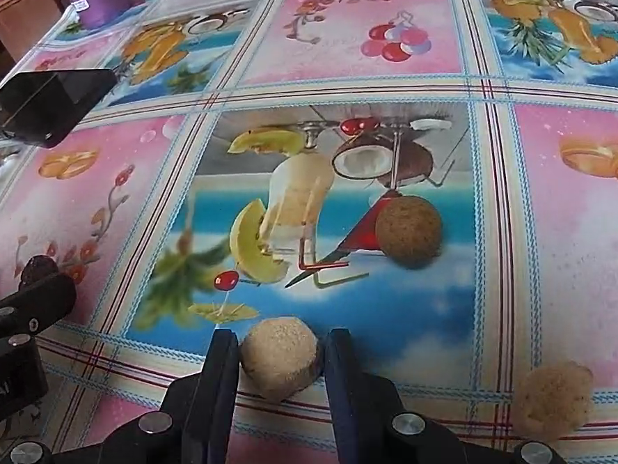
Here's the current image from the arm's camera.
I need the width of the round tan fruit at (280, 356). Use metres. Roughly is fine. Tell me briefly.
Measured across, the round tan fruit at (280, 356) comes to 0.02m.
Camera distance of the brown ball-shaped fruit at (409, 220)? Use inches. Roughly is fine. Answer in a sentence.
In camera coordinates, the brown ball-shaped fruit at (409, 220) has a depth of 5in.
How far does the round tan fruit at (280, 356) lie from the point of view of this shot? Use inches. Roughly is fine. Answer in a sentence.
The round tan fruit at (280, 356) appears at a camera distance of 5in.
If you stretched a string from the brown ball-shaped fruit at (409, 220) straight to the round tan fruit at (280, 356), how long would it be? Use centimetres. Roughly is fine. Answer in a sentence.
The segment joining the brown ball-shaped fruit at (409, 220) and the round tan fruit at (280, 356) has a length of 6cm.
